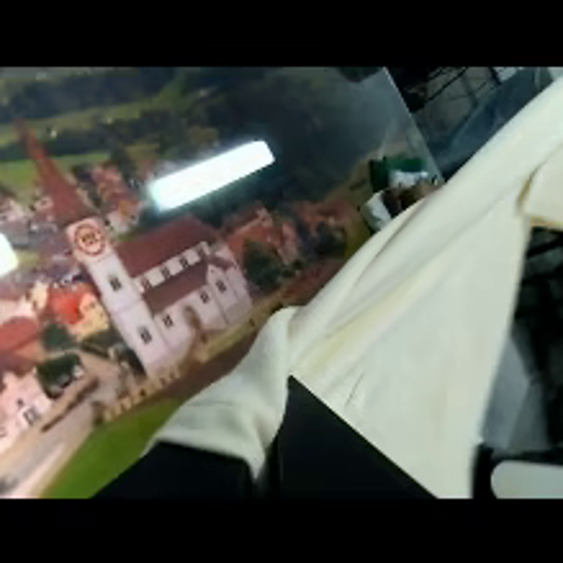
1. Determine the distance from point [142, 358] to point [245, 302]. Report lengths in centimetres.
15.3
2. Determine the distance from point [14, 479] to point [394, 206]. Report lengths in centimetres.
64.9
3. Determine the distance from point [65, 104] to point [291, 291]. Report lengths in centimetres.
31.6
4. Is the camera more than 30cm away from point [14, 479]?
yep
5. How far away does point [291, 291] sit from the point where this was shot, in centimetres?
72.4
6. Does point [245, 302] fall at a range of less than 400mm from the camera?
nope
